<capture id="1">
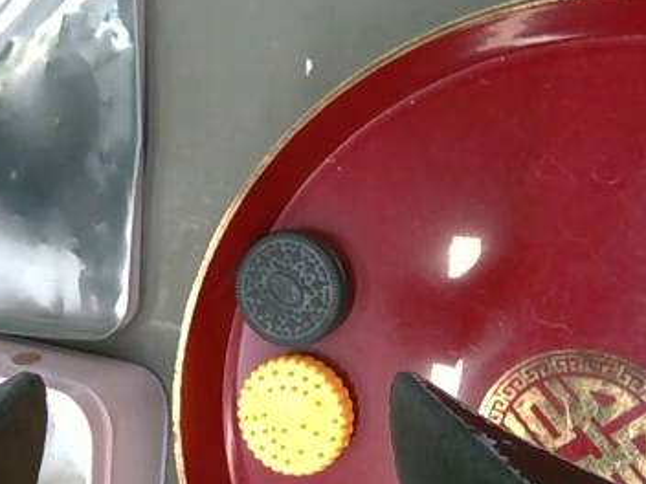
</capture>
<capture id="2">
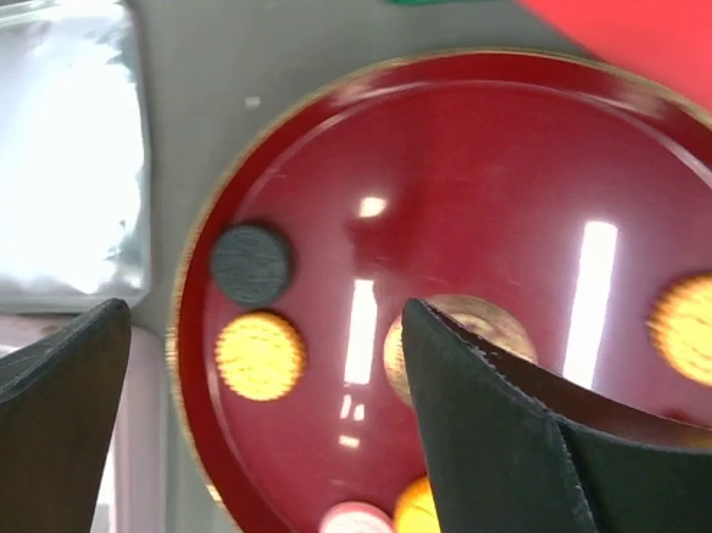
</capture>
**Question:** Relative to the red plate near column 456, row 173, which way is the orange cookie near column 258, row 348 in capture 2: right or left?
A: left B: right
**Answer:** A

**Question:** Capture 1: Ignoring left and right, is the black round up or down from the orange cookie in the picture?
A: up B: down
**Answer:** A

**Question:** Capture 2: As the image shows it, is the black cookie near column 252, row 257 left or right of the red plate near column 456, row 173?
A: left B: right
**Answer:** A

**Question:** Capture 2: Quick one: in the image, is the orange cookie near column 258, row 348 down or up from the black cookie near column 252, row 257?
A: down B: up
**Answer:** A

